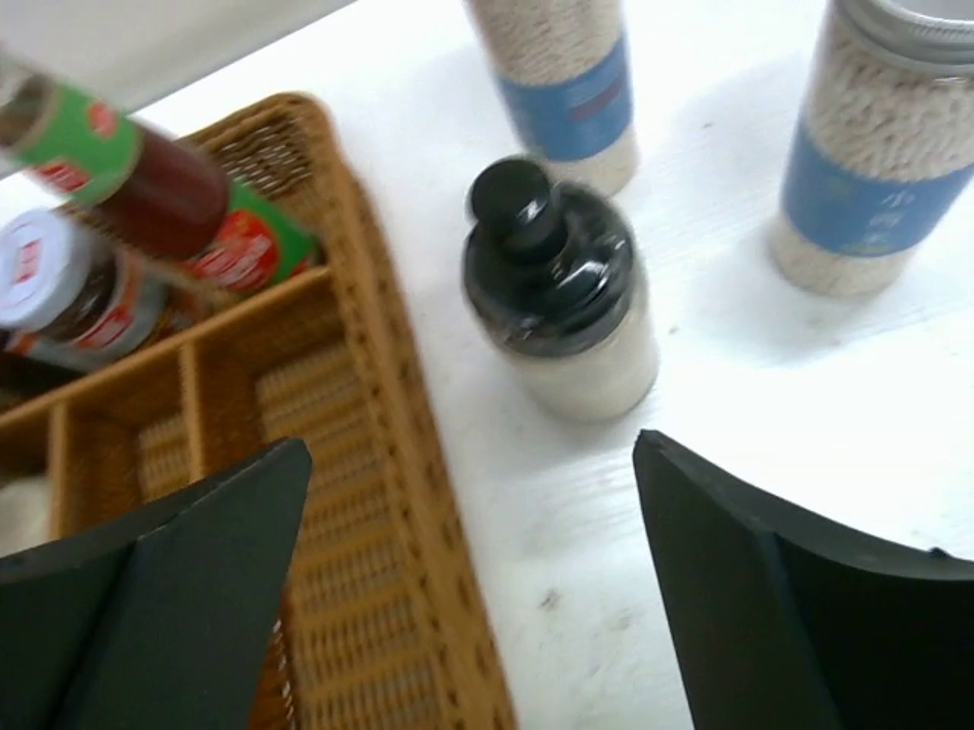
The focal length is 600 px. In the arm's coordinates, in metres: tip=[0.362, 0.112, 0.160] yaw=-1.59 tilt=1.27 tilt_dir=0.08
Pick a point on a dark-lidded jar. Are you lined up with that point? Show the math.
Dark-lidded jar: at (556, 288)
Going straight down, the gripper lands at: (579, 519)
Gap right in the image: about 0.019 m, ignoring height (the point only appears left of the landing spot because of the viewpoint)
Gap up in the image: about 0.054 m
Image right, in the arm's axes = (cos(yaw), sin(yaw)) = (cos(-1.59), sin(-1.59)) = (-0.019, -1.000)
Image up, in the arm's axes = (-sin(yaw), cos(yaw)) = (1.000, -0.019)
Move = gap right * image right + gap up * image up = 0.019 * (-0.019, -1.000) + 0.054 * (1.000, -0.019) = (0.054, -0.020) m
Goal = tip + move = (0.362, 0.112) + (0.054, -0.020) = (0.416, 0.092) m
Length of the move = sqrt(0.054^2 + (-0.020)^2) = 0.058 m
Lined up (within 0.02 m)? 0.058 >= 0.02, so no
